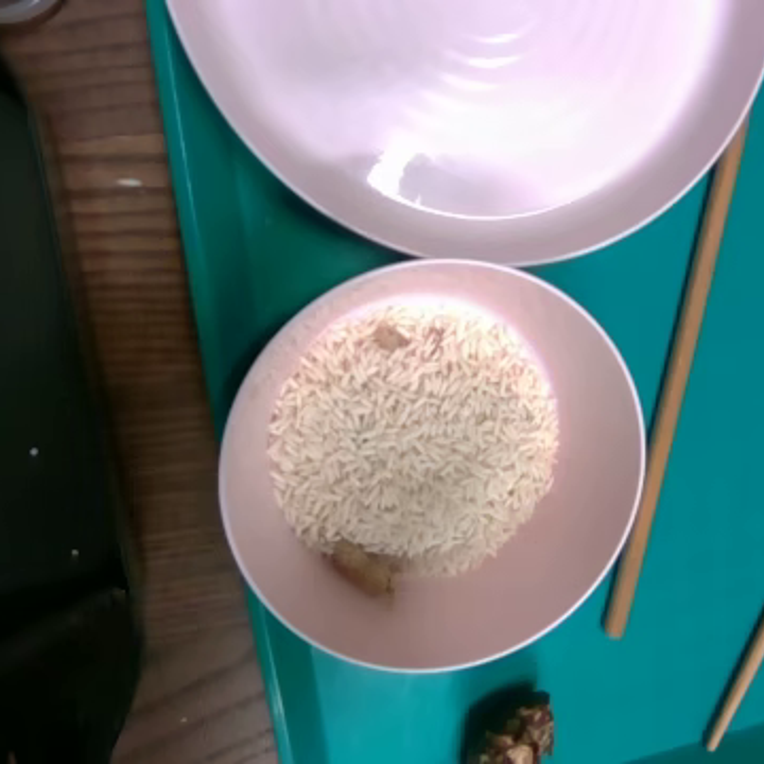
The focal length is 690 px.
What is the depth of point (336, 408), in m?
0.210
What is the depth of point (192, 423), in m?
0.219
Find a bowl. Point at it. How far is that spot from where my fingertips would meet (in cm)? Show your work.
Where the fingertips would meet: pixel (464, 628), depth ≈ 9.5 cm
Bowl: pixel (453, 622), depth ≈ 21.6 cm
Ahead = object depth − fingertip depth = 21.6 − 9.5 = 12.1 cm
Right of the fingertips ≈ -0.5 cm
Down from the fingertips ≈ 4.1 cm
Distance = √(ahead² + right² + down²) = √(12.1² + (-0.5)² + 4.1²) = 12.8 cm
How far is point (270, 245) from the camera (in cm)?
21.2
